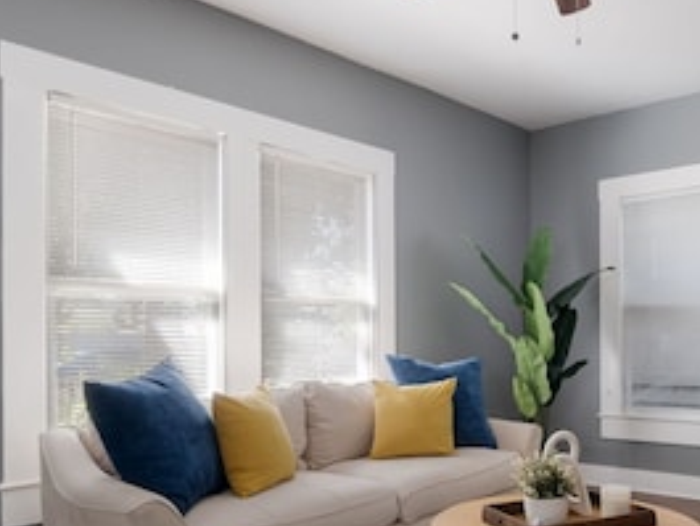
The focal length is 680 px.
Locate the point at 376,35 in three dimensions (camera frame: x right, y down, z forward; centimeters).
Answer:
(19, -121, 386)

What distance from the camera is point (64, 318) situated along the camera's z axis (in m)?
3.06

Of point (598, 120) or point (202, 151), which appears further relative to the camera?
point (598, 120)

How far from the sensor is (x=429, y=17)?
3.59 metres

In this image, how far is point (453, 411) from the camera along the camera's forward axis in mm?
3493

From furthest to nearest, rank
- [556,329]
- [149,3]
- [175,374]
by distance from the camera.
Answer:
[556,329]
[149,3]
[175,374]

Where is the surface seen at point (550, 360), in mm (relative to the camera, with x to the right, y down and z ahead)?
(1382, 672, 4384)

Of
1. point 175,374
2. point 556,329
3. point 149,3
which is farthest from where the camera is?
point 556,329

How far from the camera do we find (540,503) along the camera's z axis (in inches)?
80.1

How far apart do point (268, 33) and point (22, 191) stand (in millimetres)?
1557

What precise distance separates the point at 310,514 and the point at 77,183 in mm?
1733

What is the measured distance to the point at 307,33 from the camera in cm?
389

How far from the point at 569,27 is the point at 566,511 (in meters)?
2.60

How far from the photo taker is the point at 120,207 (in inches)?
128

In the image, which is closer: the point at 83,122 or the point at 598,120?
the point at 83,122

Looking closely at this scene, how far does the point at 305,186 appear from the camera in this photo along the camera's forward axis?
13.0 feet

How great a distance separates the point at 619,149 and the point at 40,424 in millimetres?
3995

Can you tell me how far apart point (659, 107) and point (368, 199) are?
2.18 m

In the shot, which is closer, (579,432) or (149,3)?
(149,3)

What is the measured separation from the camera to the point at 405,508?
108 inches

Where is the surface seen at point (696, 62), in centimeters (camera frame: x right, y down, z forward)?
(209, -119, 392)

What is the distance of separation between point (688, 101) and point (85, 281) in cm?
385

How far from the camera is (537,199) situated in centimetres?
530
